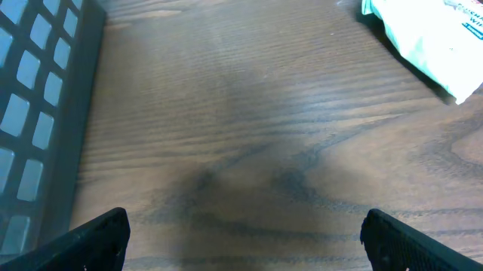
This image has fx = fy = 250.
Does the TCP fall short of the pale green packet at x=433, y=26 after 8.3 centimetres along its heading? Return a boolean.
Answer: true
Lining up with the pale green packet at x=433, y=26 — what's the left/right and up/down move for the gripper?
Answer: 14.2 centimetres to the right, 6.6 centimetres up
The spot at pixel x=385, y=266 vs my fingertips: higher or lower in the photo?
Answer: lower
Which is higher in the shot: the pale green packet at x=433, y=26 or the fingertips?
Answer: the pale green packet at x=433, y=26
